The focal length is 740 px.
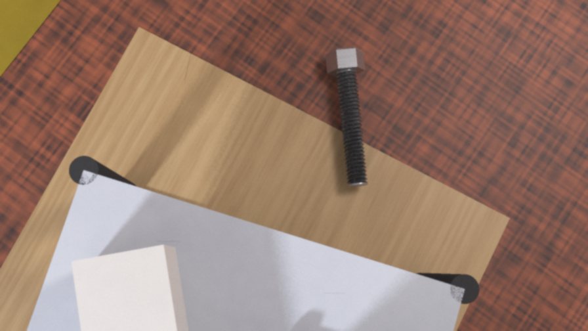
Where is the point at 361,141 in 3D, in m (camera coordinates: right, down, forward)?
(0.063, -0.022, 0.687)

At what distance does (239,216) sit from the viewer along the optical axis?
0.69 metres

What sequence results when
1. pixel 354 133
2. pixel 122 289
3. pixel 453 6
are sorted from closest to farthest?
pixel 122 289, pixel 354 133, pixel 453 6

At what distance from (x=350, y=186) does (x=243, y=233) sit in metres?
0.18

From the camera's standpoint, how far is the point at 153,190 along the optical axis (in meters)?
0.69

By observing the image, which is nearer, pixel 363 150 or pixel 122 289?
pixel 122 289

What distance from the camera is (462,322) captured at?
2.247ft

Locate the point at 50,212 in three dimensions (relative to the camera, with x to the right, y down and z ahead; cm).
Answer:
(-22.7, 4.4, 68.7)

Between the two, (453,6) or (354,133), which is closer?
(354,133)

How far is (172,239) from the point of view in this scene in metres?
0.53

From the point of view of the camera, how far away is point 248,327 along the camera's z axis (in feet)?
1.71

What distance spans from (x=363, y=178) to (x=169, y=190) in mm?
182

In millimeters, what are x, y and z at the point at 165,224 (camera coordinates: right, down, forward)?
(-92, 42, 530)

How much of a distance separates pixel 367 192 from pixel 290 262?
18.9cm

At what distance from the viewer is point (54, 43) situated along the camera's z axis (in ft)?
2.33

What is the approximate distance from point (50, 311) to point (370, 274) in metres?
0.23

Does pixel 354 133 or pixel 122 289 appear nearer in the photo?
pixel 122 289

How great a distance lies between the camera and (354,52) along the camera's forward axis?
0.68m

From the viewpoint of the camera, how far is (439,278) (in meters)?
0.57

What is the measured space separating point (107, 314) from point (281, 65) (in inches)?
13.02

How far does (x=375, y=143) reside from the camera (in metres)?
0.71

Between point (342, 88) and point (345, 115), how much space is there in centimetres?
2.5

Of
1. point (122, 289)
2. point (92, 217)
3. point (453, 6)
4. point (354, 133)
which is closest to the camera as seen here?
point (122, 289)
